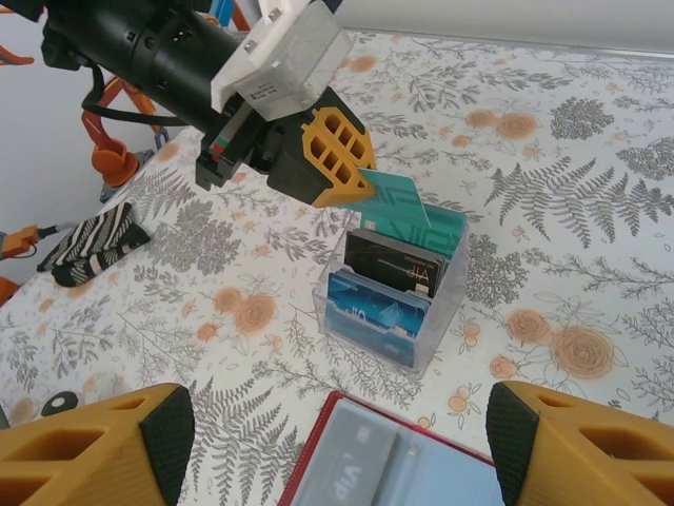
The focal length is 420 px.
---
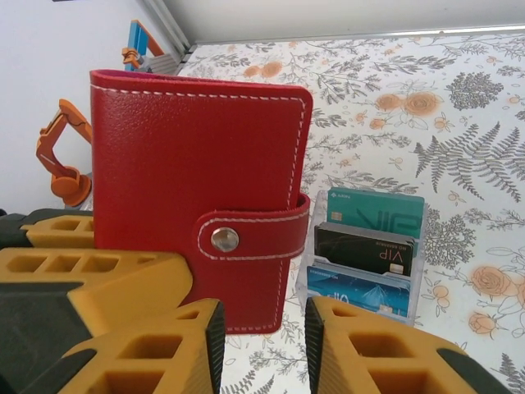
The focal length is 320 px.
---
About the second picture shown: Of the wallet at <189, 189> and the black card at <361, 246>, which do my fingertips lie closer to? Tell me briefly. Nearer: the wallet
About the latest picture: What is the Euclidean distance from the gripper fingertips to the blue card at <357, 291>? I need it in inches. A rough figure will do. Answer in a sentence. It's 9 inches.
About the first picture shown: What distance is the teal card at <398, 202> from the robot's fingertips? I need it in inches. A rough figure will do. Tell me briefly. About 8 inches.
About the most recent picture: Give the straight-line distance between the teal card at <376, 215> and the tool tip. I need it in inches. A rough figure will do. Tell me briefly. My estimate: 9 inches.
